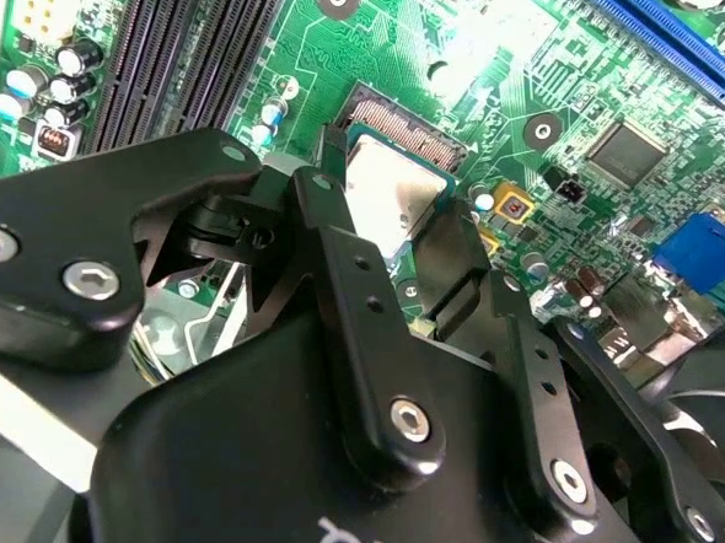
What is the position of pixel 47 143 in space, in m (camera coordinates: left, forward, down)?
(0.100, 0.151, -0.041)

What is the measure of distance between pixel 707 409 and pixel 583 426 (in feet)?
0.162

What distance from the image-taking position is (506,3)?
135 millimetres

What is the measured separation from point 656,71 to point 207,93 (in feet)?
0.442

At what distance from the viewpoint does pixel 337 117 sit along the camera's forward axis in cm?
15.2

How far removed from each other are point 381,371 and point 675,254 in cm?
15.0

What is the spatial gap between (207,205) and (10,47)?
96 millimetres

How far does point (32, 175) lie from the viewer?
0.074 m

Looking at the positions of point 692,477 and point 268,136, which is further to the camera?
point 268,136

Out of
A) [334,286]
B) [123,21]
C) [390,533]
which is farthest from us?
[123,21]

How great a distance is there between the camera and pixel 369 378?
2.74 inches

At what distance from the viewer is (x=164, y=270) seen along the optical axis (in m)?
0.100

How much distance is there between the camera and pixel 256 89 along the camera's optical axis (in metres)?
0.148

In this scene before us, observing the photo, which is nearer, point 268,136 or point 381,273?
point 381,273

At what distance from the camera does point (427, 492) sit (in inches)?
2.67

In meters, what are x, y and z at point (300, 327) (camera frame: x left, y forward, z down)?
(0.010, 0.082, 0.009)

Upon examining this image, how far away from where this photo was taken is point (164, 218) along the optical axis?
0.089 meters

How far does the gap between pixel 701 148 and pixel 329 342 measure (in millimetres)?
150

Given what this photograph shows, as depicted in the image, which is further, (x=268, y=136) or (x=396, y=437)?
(x=268, y=136)

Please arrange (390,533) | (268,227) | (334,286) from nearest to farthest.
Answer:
(390,533)
(334,286)
(268,227)

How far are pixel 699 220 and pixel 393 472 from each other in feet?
0.532

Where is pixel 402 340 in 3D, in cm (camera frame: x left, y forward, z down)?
(-0.7, 8.1, 1.1)

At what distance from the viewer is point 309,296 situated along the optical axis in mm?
93
